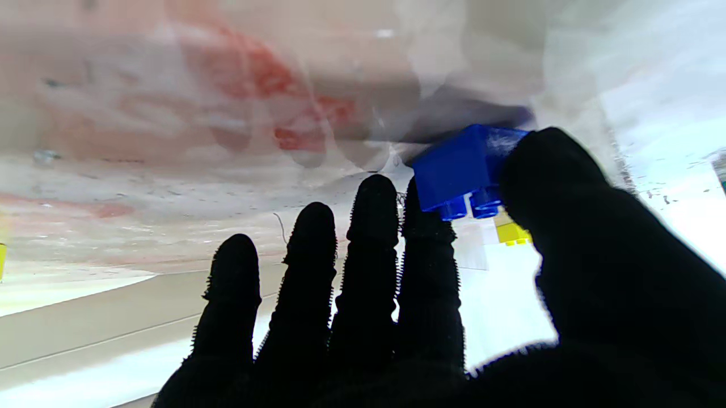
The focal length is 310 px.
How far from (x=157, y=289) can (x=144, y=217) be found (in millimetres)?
337

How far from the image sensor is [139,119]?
0.233ft

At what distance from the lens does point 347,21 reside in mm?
52

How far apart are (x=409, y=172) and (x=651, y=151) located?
117 mm

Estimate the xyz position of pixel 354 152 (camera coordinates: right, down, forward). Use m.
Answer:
(0.001, -0.017, 0.103)

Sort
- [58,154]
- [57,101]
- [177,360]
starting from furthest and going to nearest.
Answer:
[177,360] > [58,154] > [57,101]

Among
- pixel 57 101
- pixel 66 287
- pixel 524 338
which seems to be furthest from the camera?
pixel 524 338

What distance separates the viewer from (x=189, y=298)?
0.427 meters

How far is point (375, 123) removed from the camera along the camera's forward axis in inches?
3.39

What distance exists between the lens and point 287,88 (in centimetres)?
6.7

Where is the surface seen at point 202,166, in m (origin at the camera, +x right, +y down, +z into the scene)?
(-0.048, -0.012, 0.099)

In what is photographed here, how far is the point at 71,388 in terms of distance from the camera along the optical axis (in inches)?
13.74

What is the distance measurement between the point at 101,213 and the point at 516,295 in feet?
2.276

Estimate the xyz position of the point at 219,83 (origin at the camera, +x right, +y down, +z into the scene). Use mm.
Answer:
(-27, -24, 62)

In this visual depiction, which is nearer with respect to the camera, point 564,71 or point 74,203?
point 564,71

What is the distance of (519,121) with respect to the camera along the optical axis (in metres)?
0.094

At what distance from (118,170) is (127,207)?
4.2 centimetres

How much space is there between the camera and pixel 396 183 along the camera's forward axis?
5.12 inches

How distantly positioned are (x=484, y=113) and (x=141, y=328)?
475 mm

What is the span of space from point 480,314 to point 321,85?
2.071 feet

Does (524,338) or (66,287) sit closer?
(66,287)

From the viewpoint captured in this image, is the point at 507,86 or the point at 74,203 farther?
the point at 74,203

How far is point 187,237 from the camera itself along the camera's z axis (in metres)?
0.200
